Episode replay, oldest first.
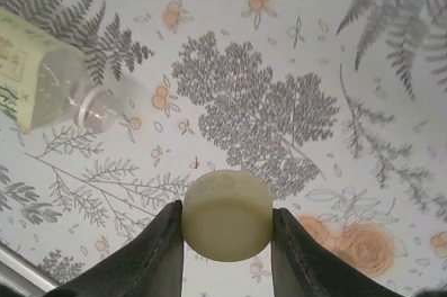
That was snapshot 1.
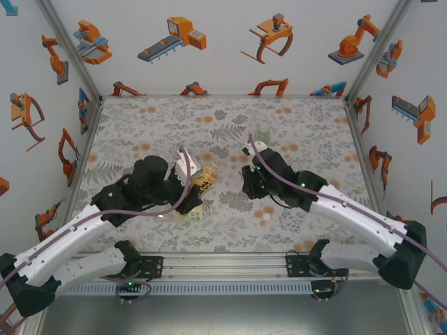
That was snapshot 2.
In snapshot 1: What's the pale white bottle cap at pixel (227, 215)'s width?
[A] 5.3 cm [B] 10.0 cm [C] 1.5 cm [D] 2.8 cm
D
